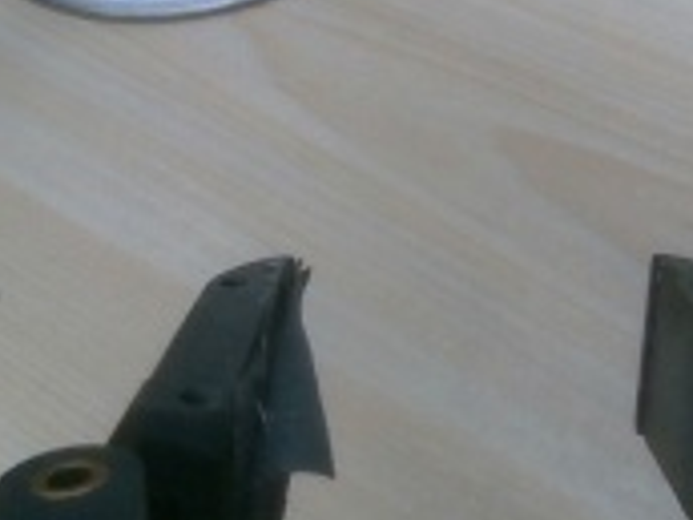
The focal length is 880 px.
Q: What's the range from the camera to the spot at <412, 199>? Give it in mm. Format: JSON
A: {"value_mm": 189}
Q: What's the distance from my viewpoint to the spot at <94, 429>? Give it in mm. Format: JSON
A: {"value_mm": 178}
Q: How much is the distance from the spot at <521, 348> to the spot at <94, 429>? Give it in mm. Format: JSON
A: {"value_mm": 87}
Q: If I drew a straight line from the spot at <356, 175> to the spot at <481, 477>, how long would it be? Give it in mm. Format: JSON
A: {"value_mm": 72}
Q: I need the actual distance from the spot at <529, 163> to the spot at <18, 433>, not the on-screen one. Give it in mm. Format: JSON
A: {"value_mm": 120}
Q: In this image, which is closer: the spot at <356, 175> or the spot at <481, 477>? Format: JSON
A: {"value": "spot at <481, 477>"}
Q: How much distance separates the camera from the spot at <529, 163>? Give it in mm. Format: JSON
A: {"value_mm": 189}
